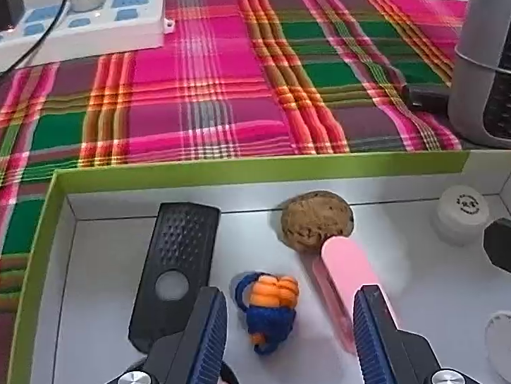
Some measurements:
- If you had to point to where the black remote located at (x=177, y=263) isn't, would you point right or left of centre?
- right
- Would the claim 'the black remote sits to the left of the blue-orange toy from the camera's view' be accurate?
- yes
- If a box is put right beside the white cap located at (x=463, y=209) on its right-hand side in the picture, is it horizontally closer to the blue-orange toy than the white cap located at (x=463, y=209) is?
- no
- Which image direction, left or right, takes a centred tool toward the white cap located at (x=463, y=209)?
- right
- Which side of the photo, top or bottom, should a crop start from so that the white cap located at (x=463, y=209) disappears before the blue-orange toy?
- top
